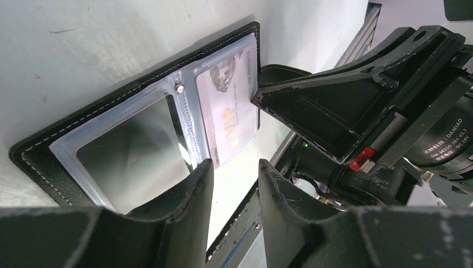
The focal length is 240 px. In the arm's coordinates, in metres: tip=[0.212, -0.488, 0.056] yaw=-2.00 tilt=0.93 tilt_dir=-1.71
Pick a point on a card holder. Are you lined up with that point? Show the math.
Card holder: pixel (105, 159)
Spot straight below the gripper: (197, 143)
Offset right in the image ~ -0.056 m
Offset up in the image ~ 0.024 m, after correcting for the viewing angle (in raw pixels, the point is below the landing spot)
Image right, in the arm's axes = (cos(yaw), sin(yaw)) = (cos(-2.00), sin(-2.00)) = (-0.416, -0.909)
Image up, in the arm's axes = (-sin(yaw), cos(yaw)) = (0.909, -0.416)
Move = offset right * image right + offset up * image up = -0.056 * (-0.416, -0.909) + 0.024 * (0.909, -0.416) = (0.045, 0.041) m
Goal = tip + move = (0.212, -0.488) + (0.045, 0.041) = (0.257, -0.447) m
Distance to move = sqrt(0.045**2 + 0.041**2) = 0.061 m
Lined up (within 0.02 m)? 0.061 >= 0.02, so no
